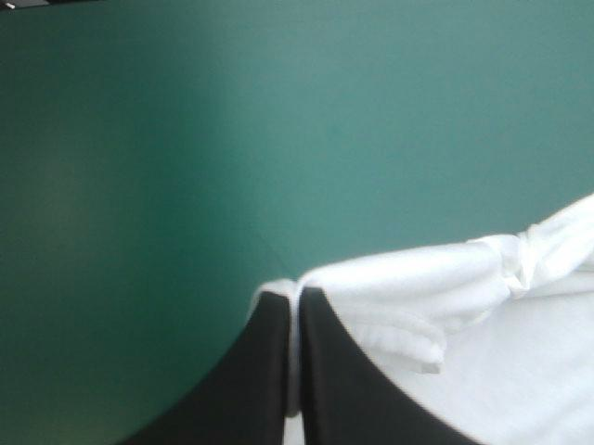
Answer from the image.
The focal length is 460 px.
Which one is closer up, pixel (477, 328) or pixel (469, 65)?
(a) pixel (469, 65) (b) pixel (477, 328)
(b) pixel (477, 328)

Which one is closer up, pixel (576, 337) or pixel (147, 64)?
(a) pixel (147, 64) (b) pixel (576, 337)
(b) pixel (576, 337)

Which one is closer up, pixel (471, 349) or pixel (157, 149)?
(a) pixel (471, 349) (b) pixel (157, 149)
(a) pixel (471, 349)

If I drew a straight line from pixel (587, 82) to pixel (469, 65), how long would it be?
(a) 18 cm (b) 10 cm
(b) 10 cm

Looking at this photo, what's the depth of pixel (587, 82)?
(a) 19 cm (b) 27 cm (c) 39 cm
(c) 39 cm

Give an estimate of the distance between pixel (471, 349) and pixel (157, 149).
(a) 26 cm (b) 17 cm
(a) 26 cm

